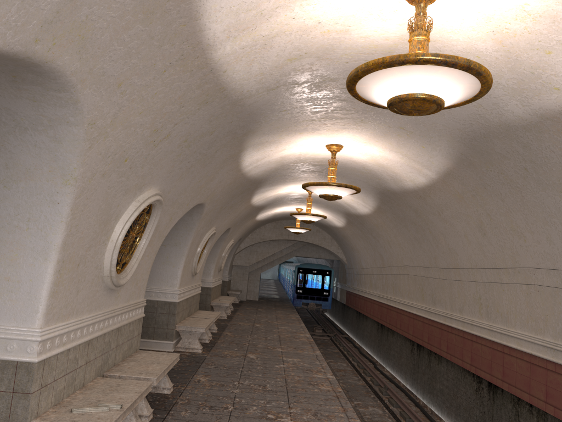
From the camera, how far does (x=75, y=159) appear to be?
3536 millimetres

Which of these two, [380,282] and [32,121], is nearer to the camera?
[32,121]

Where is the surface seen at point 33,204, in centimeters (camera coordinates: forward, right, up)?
(380, -193, 5)

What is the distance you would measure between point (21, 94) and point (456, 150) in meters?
5.34

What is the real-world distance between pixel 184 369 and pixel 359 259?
467 inches

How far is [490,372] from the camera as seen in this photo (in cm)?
804

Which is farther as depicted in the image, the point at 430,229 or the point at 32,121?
the point at 430,229

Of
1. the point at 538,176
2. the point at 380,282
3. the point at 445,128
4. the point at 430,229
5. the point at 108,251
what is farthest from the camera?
the point at 380,282

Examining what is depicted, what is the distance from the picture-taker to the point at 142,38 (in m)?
3.05

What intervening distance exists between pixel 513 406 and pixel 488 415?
0.91m

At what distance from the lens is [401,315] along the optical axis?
13.6m

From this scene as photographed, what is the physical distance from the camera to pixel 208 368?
847 cm

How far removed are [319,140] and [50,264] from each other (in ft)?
16.5

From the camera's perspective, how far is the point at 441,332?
10.4m

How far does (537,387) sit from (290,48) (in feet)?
18.6

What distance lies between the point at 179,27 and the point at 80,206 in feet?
5.60

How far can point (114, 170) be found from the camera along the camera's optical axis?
4235 millimetres

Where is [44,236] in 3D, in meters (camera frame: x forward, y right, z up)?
(3.88, -1.89, -0.20)

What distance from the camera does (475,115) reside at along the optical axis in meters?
5.49

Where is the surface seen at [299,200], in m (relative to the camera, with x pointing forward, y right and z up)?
(15.62, 0.59, 0.34)

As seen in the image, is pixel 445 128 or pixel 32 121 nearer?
pixel 32 121

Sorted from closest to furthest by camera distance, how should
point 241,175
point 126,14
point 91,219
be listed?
point 126,14
point 91,219
point 241,175

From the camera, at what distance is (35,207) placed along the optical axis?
150 inches
